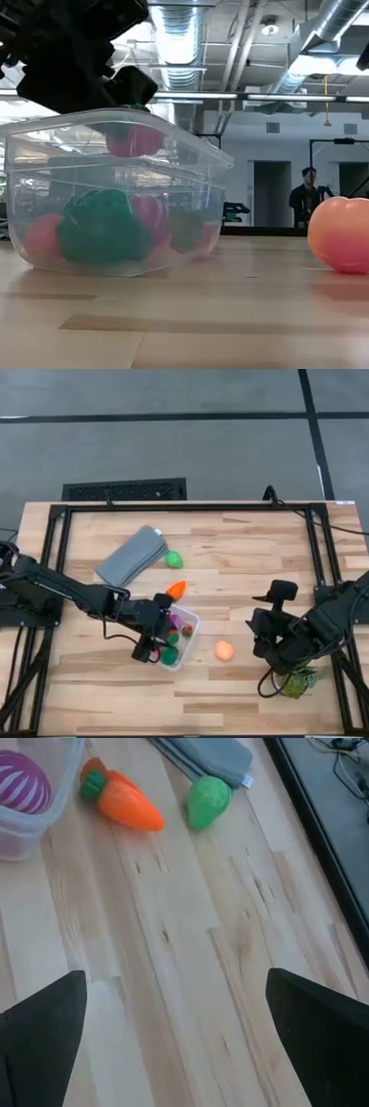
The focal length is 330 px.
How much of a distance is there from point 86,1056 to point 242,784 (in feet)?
1.359

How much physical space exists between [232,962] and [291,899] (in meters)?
0.147

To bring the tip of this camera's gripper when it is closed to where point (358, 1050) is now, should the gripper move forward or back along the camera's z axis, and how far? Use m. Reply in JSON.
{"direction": "back", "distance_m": 0.038}

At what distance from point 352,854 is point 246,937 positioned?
2.441 meters

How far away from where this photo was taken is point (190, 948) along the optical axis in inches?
13.43

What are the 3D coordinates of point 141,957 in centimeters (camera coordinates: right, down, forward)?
(-4.1, 3.3, 30.8)

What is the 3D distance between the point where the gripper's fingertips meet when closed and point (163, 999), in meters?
0.203

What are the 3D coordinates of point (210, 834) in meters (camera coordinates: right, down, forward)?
(0.031, -0.108, 0.419)

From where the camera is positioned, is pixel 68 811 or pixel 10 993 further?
pixel 68 811

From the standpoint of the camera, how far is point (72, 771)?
0.778ft

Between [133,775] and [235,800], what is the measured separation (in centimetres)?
15.4

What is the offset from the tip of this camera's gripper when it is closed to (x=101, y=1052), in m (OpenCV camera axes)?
(-0.065, 0.084, 0.149)

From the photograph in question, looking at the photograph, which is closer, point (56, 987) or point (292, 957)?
point (56, 987)

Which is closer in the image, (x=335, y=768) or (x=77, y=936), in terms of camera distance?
(x=77, y=936)

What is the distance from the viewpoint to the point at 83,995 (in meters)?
0.098

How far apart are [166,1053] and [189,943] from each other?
0.109m

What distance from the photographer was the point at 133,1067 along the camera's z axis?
0.880 ft

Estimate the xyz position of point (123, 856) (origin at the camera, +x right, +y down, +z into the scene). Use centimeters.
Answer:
(-6.4, -6.8, 33.8)

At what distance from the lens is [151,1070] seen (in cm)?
27.5

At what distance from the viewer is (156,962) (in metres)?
0.315

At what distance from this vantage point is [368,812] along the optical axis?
287.1 cm

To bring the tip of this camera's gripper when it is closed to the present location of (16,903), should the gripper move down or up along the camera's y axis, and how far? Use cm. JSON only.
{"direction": "up", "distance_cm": 3.5}

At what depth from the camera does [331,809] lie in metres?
2.587

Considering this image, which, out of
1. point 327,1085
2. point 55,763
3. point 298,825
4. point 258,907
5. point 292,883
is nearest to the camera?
point 327,1085

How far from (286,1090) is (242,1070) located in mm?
56

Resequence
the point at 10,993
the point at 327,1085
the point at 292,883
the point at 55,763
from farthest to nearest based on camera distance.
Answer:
the point at 292,883 > the point at 55,763 > the point at 10,993 > the point at 327,1085

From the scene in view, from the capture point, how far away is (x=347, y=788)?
2.843m
